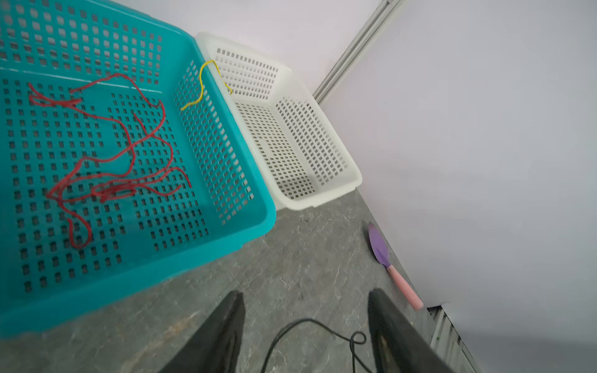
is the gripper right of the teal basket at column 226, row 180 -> yes
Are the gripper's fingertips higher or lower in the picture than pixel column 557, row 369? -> The gripper's fingertips are higher in the picture.
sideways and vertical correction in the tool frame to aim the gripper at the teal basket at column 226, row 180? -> The gripper should go 10.8 cm to the left and 4.6 cm down.
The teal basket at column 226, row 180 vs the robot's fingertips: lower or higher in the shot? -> The teal basket at column 226, row 180 is higher in the shot.
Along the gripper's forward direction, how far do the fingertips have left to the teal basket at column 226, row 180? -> 21.7 cm from the fingertips.
